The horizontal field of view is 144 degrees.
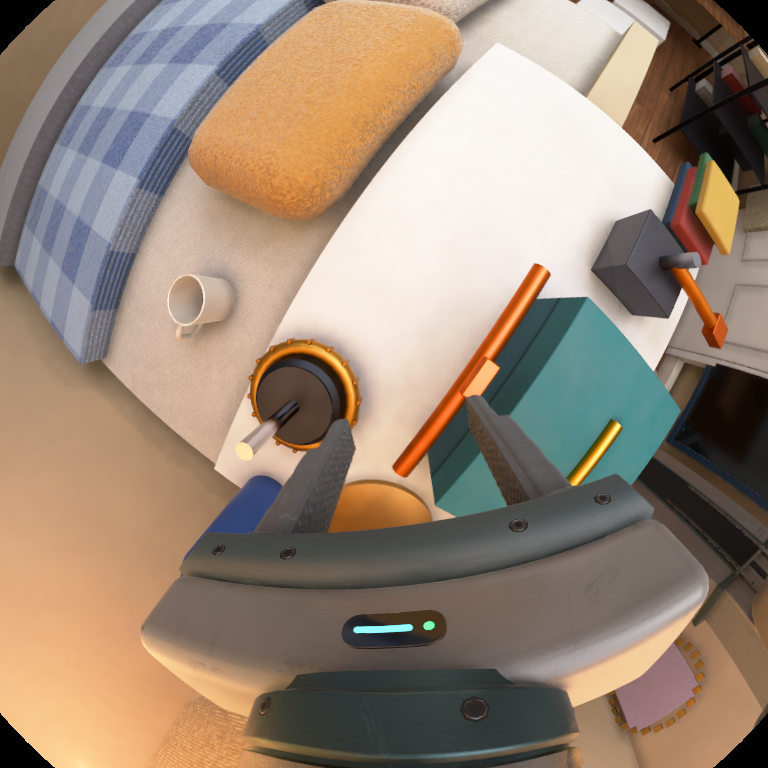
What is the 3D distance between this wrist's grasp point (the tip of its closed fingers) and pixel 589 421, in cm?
18.3

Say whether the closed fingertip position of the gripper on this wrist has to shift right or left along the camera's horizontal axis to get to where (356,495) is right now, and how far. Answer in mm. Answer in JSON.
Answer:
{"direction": "left", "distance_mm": 56}

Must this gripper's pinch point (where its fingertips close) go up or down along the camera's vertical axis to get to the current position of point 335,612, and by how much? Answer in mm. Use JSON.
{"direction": "down", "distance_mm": 18}

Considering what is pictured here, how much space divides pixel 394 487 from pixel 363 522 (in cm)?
7.3

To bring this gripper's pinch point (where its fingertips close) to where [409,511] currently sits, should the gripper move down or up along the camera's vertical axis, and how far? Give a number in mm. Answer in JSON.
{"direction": "down", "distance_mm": 153}

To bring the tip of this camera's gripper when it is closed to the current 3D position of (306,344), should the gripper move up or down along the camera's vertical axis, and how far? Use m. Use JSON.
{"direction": "up", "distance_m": 0.072}

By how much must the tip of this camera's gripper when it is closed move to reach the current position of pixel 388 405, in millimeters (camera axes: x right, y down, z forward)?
(-11, 0, 183)

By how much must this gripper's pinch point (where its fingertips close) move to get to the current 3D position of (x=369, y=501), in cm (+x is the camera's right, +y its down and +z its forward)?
(-3.7, 13.6, 19.7)

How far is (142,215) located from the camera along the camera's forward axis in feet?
1.265

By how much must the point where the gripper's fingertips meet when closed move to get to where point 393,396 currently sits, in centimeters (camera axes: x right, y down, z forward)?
(-0.5, -1.2, 17.9)

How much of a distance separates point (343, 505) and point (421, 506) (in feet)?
0.364

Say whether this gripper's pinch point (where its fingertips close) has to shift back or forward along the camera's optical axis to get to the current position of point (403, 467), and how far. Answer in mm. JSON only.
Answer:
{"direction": "forward", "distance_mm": 82}

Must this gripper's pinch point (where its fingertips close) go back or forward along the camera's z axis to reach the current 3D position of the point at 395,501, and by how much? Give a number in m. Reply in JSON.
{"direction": "forward", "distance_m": 0.197}

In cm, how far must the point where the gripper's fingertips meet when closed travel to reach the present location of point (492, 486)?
12.5

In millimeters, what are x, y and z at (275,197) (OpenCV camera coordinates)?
(-121, -209, 282)

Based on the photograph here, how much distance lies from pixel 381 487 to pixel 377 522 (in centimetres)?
5.8

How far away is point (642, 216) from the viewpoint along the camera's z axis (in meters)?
0.239

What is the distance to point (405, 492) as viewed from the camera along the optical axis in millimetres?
404

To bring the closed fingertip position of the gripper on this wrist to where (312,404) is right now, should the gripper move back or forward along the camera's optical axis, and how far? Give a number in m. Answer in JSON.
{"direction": "forward", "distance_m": 0.120}

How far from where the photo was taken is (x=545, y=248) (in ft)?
1.069
